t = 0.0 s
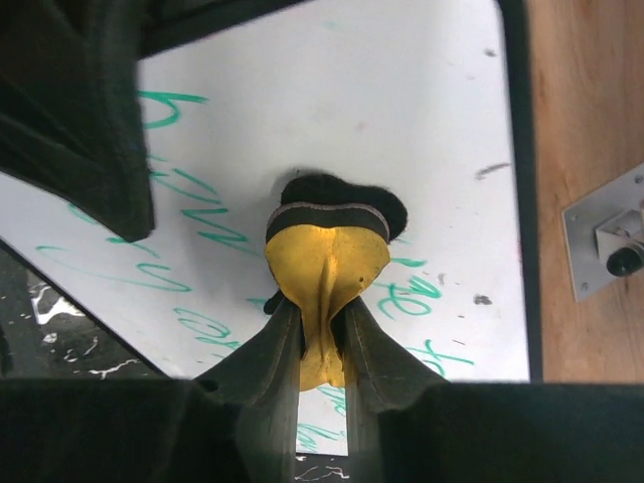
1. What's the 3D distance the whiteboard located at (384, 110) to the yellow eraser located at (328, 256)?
about 4.1 cm
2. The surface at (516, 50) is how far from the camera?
about 9.8 cm
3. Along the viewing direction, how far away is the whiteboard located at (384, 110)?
about 11.2 cm
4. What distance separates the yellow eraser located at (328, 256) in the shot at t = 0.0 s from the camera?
about 12.0 cm
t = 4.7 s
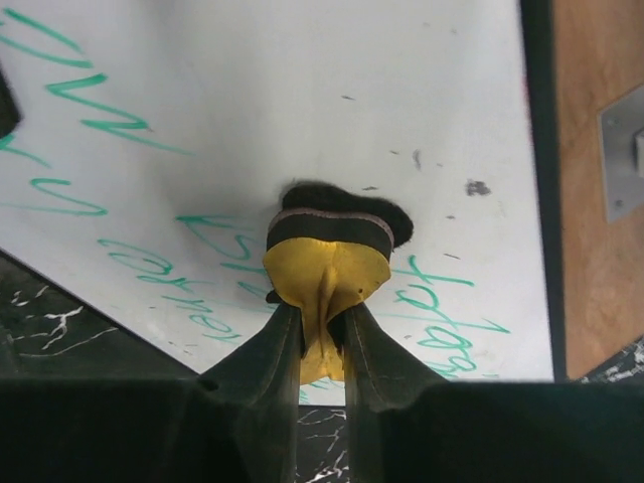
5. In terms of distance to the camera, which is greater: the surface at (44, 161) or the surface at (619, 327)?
the surface at (619, 327)
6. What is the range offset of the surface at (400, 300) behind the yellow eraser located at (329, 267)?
about 4.5 cm
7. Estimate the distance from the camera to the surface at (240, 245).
about 14.6 cm
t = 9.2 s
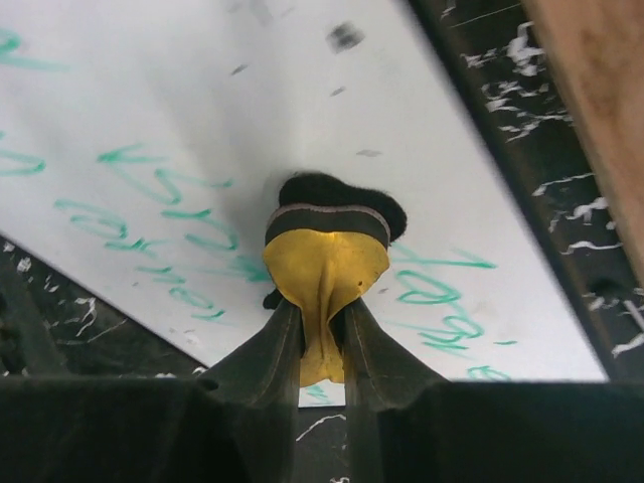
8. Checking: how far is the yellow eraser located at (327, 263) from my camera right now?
about 12.1 cm
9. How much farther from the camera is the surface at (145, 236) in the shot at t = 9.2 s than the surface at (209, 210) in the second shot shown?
4.0 cm
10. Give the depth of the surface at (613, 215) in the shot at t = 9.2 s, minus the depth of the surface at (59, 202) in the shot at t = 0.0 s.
14.0 cm
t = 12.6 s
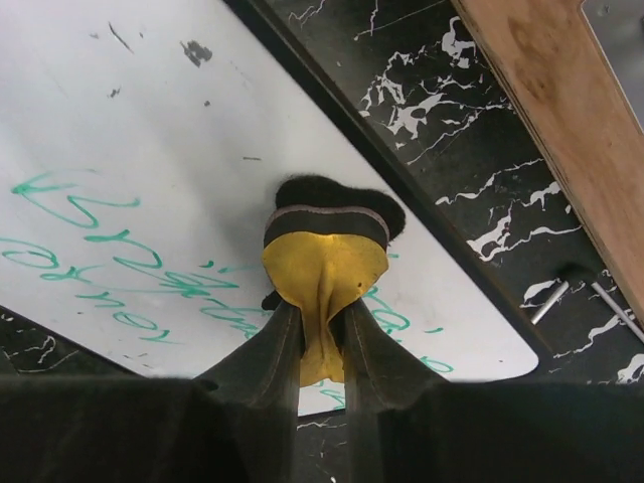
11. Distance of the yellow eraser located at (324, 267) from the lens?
about 12.2 cm
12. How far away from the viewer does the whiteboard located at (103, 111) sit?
about 11.8 cm
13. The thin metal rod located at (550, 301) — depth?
about 31.6 cm
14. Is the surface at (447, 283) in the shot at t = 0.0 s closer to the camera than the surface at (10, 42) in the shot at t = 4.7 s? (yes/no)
no
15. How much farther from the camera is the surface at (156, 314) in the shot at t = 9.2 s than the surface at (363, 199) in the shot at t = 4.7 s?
9.8 cm
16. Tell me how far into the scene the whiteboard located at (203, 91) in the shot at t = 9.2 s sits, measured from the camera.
about 11.9 cm
